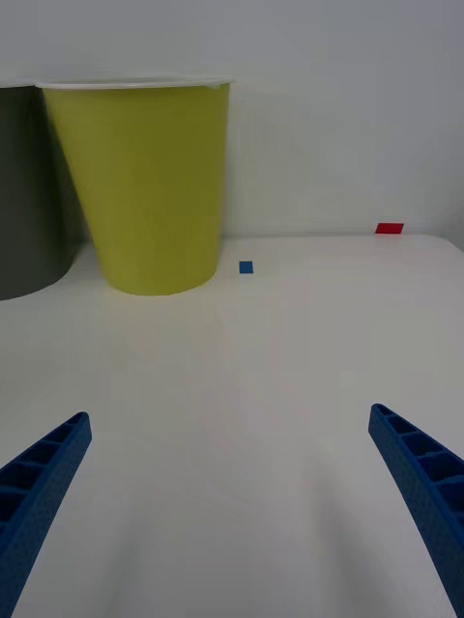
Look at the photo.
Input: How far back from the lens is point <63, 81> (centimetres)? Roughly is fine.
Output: About 51 centimetres
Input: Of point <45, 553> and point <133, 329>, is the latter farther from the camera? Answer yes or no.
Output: Yes
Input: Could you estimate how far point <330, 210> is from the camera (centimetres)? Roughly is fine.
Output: About 60 centimetres
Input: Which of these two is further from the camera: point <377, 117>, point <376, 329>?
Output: Point <377, 117>
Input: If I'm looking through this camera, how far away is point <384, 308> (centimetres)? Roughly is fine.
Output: About 43 centimetres
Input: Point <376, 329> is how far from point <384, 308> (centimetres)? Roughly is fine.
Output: About 4 centimetres
